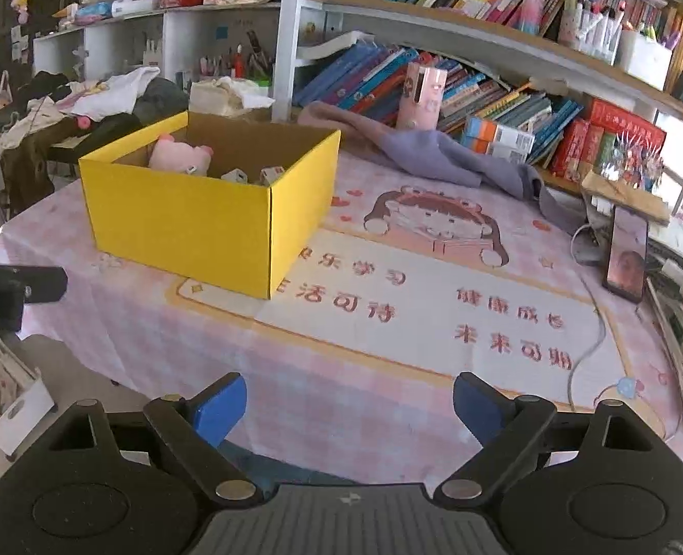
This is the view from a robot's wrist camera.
How far away does point (172, 408) sit from the point where this was shot, in cm? Tell me briefly. Close to 8.2 cm.
How far is point (159, 274) to point (164, 446), in cm? Tell me briefly. Roughly 35.2 cm in a straight line.
Which is the more distant of point (159, 274) and point (662, 153)? Tell me briefly. Farther: point (662, 153)
Of point (504, 284) and point (473, 87), is the latter farther from the camera? Return a boolean. true
is point (164, 446) further away than 3 cm from cam
Return a boolean. true
